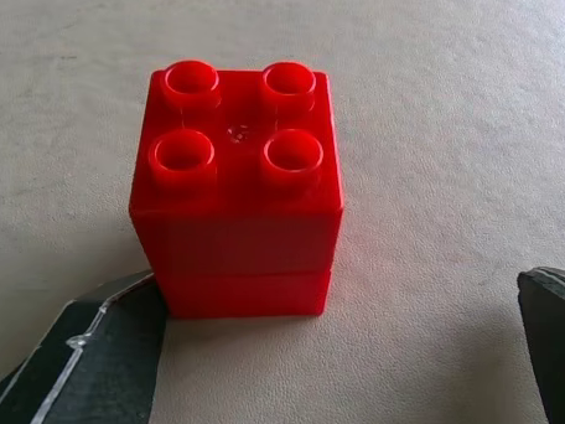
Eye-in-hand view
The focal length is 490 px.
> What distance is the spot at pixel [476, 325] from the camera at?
~0.098 m
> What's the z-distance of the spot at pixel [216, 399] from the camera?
~0.089 m
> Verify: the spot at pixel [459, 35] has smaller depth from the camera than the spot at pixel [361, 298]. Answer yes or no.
no
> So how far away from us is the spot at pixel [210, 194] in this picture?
~0.074 m
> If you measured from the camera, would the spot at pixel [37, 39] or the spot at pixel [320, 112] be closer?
the spot at pixel [320, 112]
